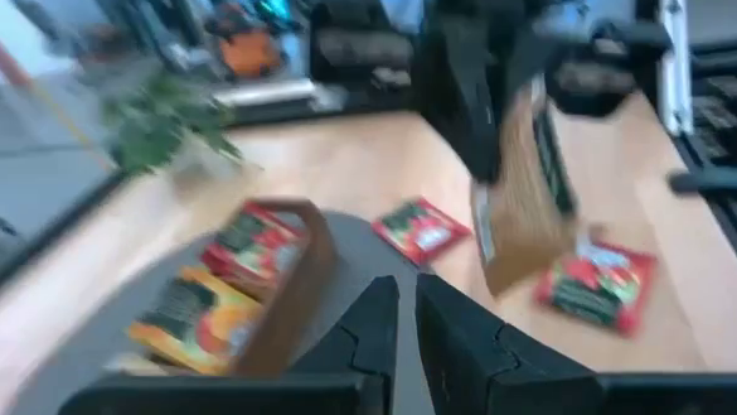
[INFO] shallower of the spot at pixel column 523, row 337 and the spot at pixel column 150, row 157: The spot at pixel column 523, row 337.
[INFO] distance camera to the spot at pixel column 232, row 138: 674 mm.
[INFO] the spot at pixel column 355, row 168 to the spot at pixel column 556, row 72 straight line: 310 mm.
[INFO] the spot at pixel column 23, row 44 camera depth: 3335 mm.
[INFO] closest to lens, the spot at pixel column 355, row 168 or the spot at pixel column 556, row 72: The spot at pixel column 556, row 72.
